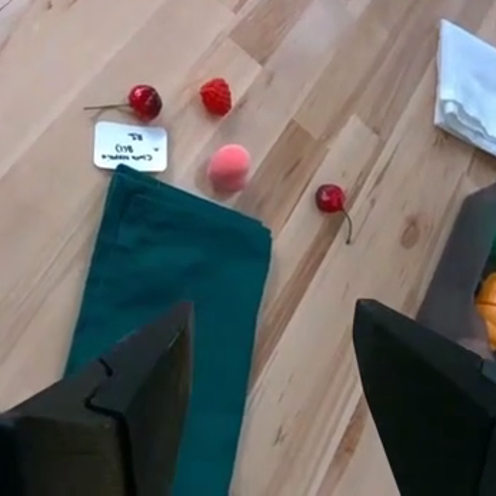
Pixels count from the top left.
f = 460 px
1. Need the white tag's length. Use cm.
About 4.9 cm.
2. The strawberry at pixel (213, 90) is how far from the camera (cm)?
About 34.5 cm.
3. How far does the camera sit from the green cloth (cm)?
About 32.3 cm.
